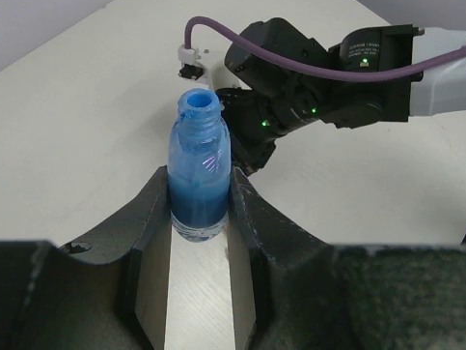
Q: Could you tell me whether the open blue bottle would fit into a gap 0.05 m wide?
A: yes
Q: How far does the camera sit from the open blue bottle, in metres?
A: 0.106 m
